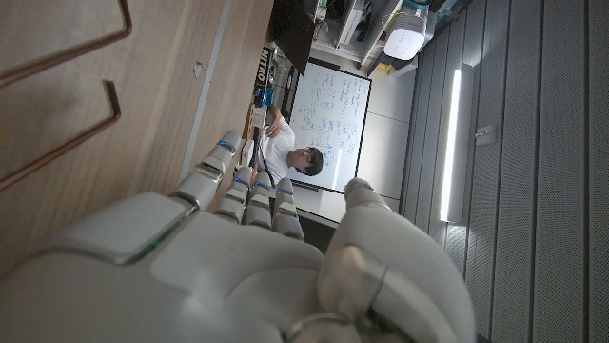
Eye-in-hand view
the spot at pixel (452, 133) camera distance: 169.1 cm.
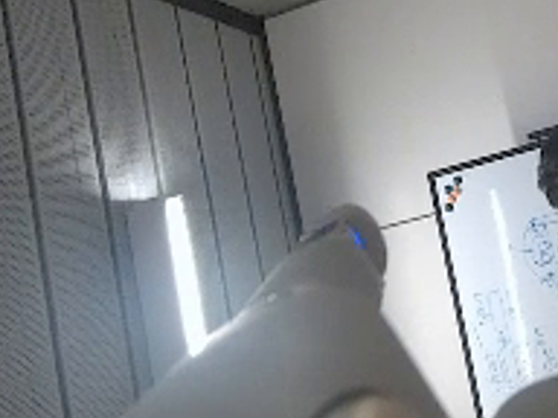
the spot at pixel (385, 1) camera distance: 244.3 cm.
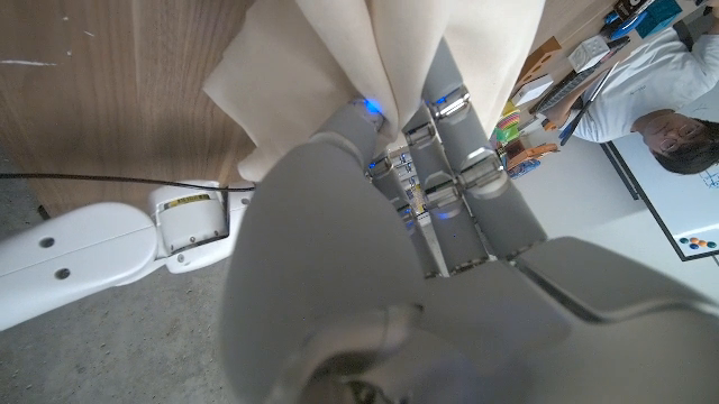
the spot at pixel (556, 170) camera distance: 184.7 cm.
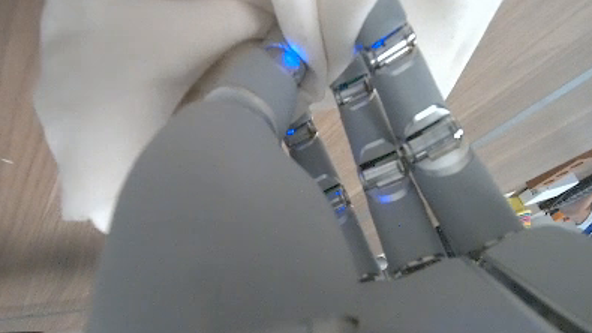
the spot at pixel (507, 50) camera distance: 25.4 cm.
